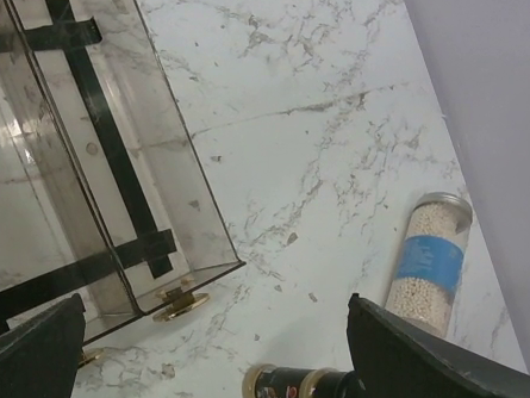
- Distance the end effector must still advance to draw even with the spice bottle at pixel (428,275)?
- ~0.183 meters
